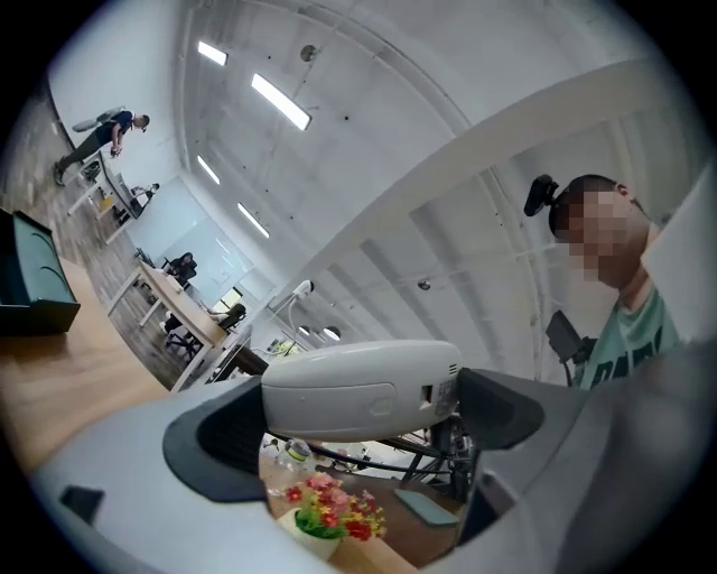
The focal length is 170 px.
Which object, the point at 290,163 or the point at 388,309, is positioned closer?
the point at 290,163

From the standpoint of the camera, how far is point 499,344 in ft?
10.87

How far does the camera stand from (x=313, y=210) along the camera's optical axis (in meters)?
3.63

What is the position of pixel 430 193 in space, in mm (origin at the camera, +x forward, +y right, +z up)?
(869, 412, 567)

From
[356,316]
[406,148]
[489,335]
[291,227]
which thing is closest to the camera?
[406,148]

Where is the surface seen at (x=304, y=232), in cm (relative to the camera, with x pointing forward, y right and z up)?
(445.2, -156.4, 160.7)

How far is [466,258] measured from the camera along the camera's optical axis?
2480mm

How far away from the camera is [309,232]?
14.102 feet

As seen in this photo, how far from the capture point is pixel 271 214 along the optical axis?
440.1cm

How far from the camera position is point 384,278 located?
157.21 inches

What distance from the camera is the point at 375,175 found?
2.34 meters

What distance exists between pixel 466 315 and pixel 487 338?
91.7cm

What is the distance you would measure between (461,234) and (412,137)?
152.6 cm

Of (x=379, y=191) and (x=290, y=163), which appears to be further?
(x=290, y=163)

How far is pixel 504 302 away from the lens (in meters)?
2.52

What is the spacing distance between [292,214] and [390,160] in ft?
9.94

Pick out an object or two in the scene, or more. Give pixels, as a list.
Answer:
- white remote control (359, 392)

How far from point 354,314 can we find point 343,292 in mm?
1195
